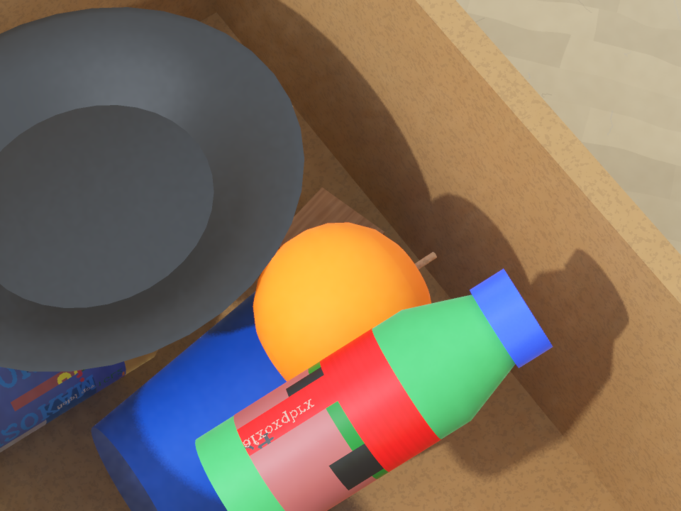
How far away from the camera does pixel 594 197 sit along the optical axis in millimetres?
693

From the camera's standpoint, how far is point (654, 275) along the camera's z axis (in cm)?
68.1

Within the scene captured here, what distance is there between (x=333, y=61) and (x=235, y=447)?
0.701 ft

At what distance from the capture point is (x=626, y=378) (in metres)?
0.747

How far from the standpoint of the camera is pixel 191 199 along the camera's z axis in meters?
0.760

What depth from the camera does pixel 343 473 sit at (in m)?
0.670

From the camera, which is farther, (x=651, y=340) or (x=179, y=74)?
(x=179, y=74)

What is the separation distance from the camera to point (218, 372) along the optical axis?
76.1 centimetres

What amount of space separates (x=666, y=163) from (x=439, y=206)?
0.132 meters

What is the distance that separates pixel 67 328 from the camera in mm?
728

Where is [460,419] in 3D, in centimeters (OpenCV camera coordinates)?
(3.8, 5.3, 67.3)

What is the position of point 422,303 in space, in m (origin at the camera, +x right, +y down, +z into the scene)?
(0.028, 0.016, 0.714)

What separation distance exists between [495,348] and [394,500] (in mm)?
166

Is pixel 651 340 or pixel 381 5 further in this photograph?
pixel 381 5

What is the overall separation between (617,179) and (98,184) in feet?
0.791

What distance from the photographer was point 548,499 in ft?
2.694

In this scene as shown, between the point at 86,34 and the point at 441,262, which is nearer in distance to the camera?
the point at 86,34
